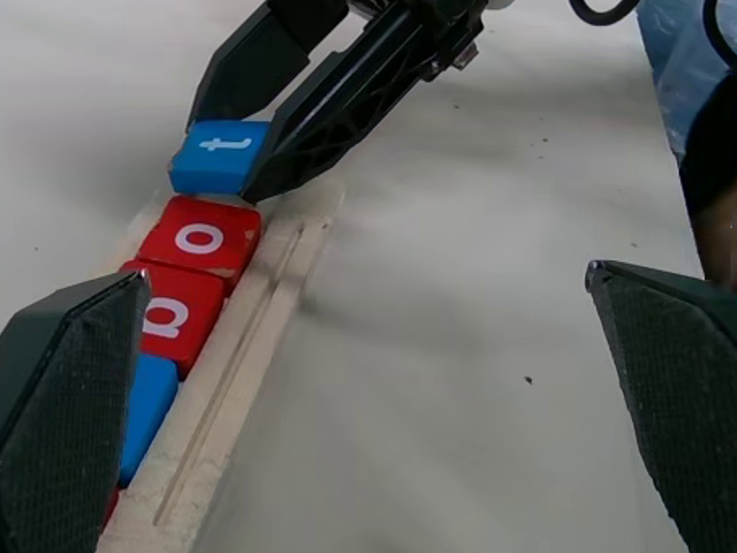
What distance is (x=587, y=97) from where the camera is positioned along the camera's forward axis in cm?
31.1

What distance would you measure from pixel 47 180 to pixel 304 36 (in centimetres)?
10.6

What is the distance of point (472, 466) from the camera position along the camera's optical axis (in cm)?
15.8

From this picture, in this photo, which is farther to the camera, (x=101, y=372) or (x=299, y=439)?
(x=299, y=439)

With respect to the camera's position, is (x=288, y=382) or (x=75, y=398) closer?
(x=75, y=398)

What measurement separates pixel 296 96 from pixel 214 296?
6.6 cm

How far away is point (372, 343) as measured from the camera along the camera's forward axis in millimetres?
181

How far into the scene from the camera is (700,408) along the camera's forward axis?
78 millimetres

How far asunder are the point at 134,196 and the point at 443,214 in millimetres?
109

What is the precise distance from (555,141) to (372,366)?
0.153 metres

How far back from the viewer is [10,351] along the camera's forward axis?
0.067 m

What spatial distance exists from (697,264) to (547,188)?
5.8cm

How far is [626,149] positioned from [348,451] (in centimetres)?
19.7

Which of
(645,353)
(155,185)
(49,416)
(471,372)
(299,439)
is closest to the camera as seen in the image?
(49,416)

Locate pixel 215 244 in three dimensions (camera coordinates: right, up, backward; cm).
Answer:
(-4.6, 1.0, -18.8)

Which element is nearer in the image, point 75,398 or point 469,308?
point 75,398

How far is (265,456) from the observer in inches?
5.92

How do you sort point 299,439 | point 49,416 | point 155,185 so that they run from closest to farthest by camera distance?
point 49,416 < point 299,439 < point 155,185

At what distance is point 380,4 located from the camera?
0.204 meters

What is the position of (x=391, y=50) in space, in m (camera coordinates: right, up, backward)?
(0.007, 0.068, -0.188)

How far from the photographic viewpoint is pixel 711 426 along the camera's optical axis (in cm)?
7.6

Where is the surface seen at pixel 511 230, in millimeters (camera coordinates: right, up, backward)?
(50, 17, -227)

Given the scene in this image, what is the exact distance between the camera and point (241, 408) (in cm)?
15.7
